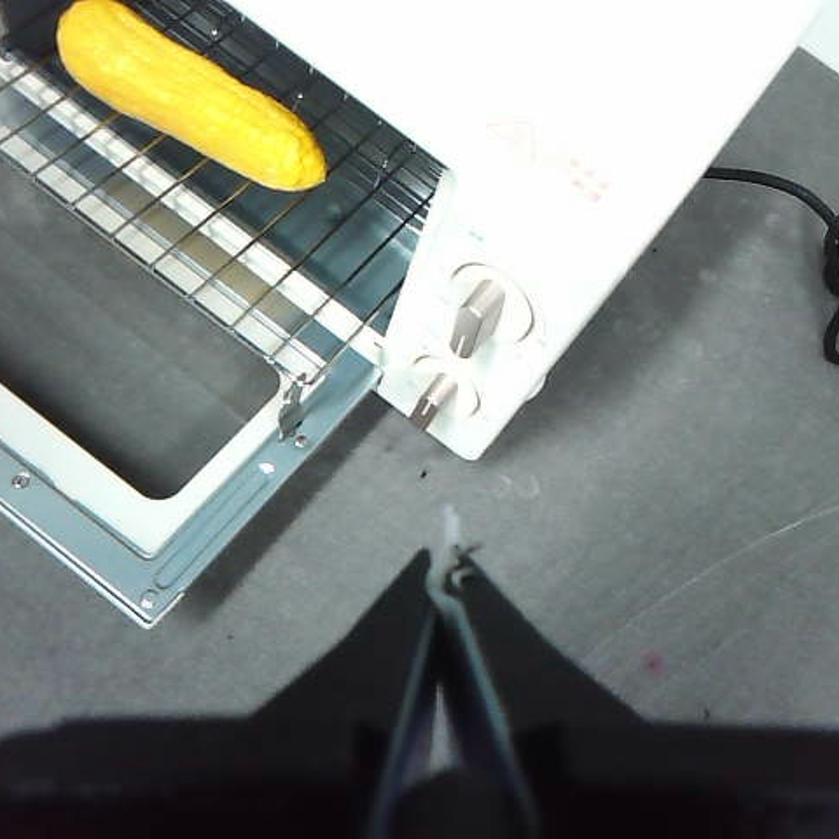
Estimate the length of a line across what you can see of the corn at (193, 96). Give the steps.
Physical size ≈ 3.9 cm
Edge pixels: (169, 135), (215, 63)
Size in the image = √((215 - 169)² + (135 - 63)²) = 85 px
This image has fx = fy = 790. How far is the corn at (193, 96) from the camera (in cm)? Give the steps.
Depth = focal length · physical size / size in the image = 790 · 3.9 / 85 = 36.2 cm
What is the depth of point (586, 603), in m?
0.425
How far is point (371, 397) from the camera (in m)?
0.445
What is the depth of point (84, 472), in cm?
35.0
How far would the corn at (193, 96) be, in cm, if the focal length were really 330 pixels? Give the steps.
Depth = focal length · physical size / size in the image = 330 · 3.9 / 85 = 15.1 cm
